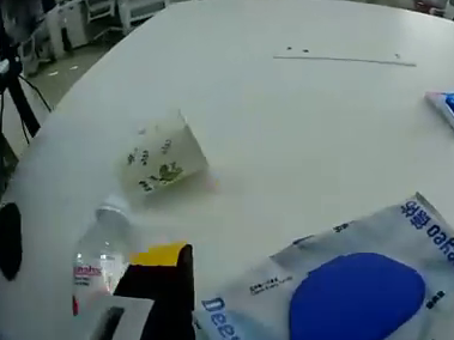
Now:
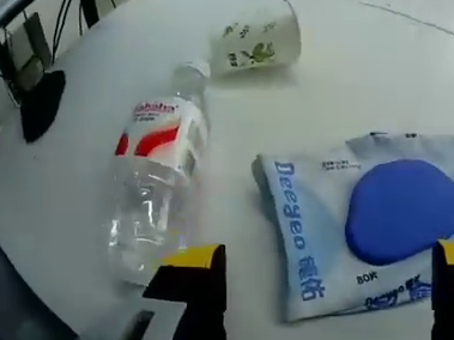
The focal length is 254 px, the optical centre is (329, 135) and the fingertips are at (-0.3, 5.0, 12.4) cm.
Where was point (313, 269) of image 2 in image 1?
out of view
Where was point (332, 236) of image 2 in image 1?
out of view
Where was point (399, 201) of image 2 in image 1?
[340, 305]
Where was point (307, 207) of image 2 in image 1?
[246, 334]
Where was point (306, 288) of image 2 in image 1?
out of view
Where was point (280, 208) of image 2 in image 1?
out of view
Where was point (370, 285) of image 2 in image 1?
out of view
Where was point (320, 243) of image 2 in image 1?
out of view
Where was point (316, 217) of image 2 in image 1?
out of view
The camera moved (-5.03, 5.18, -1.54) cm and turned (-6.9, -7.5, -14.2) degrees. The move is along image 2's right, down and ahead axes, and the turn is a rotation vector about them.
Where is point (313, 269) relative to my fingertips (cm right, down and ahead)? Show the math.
Match in image 1: out of view, so can't triangulate
Estimated depth ≈ 13.2 cm
Right of the camera ≈ -0.9 cm
Down from the camera ≈ 7.8 cm
Offset = (right, down, depth) - fingertips = (-0.9, 7.8, 13.2) - (-0.3, 5.0, 12.4) = (-0.6, 2.8, 0.8) cm
Between the fingers? no
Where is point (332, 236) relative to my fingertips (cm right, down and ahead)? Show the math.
Match in image 1: out of view, so can't triangulate
Estimated depth ≈ 15.1 cm
Right of the camera ≈ 0.2 cm
Down from the camera ≈ 6.4 cm
Offset = (right, down, depth) - fingertips = (0.2, 6.4, 15.1) - (-0.3, 5.0, 12.4) = (0.5, 1.4, 2.7) cm
Between the fingers? no
